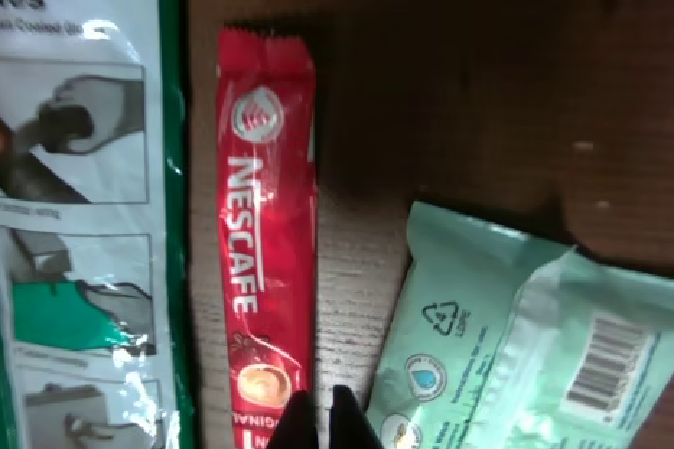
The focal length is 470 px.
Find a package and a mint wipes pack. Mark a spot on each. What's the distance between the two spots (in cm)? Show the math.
Package: pixel (266, 172), depth ≈ 13.1 cm
Mint wipes pack: pixel (541, 338), depth ≈ 12.3 cm
Offset in the image plane ≈ 8.6 cm
Depth offset = 13.1 − 12.3 = 0.8 cm
Total distance = √(offset in the image plane² + depth offset²) = √(8.6² + 0.8²) = 8.6 cm
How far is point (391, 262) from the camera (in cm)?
14.5
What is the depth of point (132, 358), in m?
0.147
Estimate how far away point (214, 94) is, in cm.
13.8
